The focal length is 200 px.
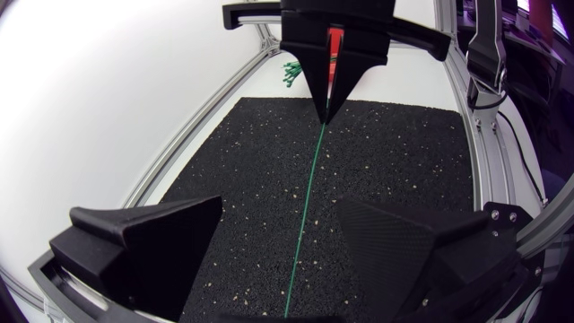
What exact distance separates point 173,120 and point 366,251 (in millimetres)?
617

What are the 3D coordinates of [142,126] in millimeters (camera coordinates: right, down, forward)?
(-380, -54, 474)

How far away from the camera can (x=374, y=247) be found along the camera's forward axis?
0.220 ft

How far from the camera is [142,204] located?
1.459 feet

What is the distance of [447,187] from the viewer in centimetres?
22.1

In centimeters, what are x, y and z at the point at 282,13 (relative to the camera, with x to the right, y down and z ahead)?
(0.2, -8.3, 10.8)

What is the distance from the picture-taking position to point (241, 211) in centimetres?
32.7

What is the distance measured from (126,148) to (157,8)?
1.374ft

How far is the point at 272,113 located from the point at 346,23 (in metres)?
0.396

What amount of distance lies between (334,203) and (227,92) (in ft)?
1.778

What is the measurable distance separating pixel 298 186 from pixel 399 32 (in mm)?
270

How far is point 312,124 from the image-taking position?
0.416 metres

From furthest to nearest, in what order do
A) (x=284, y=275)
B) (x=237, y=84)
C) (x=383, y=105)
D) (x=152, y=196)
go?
(x=237, y=84)
(x=152, y=196)
(x=383, y=105)
(x=284, y=275)

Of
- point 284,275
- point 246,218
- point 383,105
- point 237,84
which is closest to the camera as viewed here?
point 284,275

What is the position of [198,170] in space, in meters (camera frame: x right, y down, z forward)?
(-0.184, 0.055, 0.441)

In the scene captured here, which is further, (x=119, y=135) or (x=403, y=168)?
(x=119, y=135)

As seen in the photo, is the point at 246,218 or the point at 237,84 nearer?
the point at 246,218

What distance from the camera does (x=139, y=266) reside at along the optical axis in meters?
0.045

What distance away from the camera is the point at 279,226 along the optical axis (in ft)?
0.941

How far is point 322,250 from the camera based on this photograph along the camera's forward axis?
0.240 metres

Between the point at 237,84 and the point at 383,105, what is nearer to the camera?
the point at 383,105

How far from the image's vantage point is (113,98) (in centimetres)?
38.6

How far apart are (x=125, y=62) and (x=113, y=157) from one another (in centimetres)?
25.4
